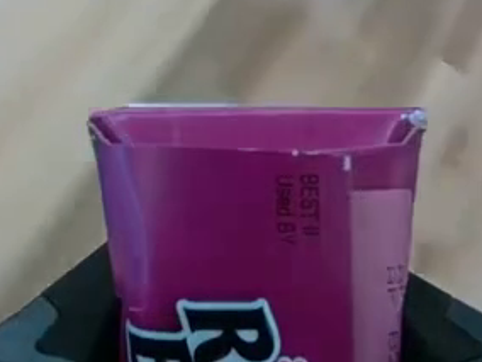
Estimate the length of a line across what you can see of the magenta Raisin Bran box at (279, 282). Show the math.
Real size ≈ 3.6 cm
Edge pixels: (114, 282), (406, 282)
Size in pixels = 406 − 114 = 292 px
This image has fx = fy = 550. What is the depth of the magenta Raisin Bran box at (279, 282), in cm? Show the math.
Distance = focal length × real size / size in pixels = 550 × 3.6 / 292 = 6.8 cm
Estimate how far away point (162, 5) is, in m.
0.45
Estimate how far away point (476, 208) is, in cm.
50.6
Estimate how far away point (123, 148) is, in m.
0.06
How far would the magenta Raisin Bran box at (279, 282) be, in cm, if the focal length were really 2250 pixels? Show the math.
Distance = focal length × real size / size in pixels = 2250 × 3.6 / 292 = 27.7 cm
